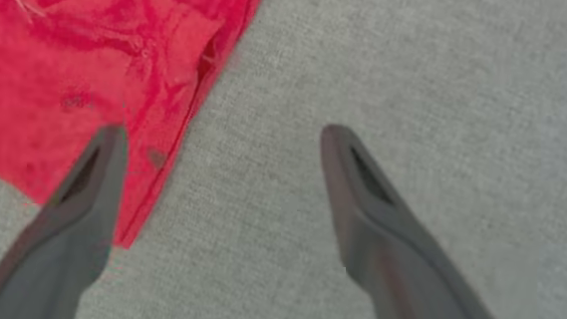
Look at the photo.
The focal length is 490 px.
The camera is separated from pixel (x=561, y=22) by 22cm.
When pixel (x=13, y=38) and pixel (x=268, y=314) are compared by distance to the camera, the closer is pixel (x=13, y=38).
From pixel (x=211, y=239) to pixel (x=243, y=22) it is 9cm.
